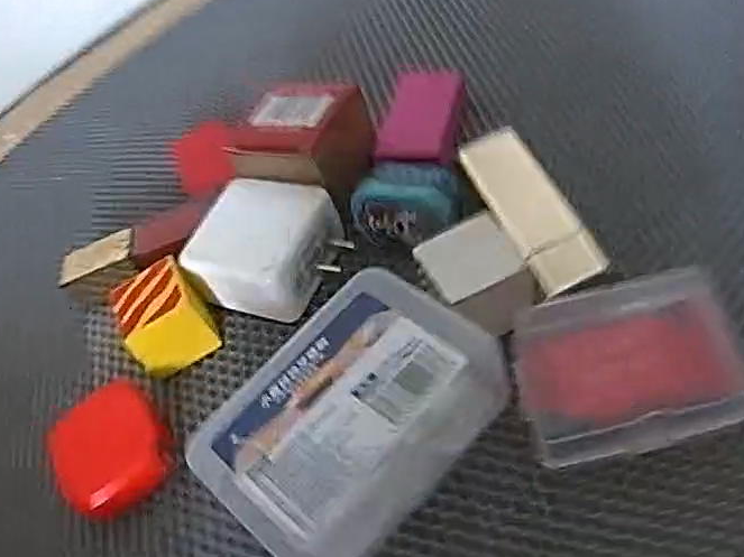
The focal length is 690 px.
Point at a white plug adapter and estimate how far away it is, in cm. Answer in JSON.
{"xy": [264, 252], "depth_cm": 25.8}
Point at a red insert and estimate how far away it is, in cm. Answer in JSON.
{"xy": [634, 364], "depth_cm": 22.5}
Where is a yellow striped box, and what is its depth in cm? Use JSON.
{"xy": [165, 319], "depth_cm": 26.1}
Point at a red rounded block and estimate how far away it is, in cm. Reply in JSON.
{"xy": [112, 462], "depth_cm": 24.6}
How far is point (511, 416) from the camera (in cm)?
23.3
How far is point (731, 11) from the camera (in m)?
0.322
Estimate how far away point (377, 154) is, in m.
0.290
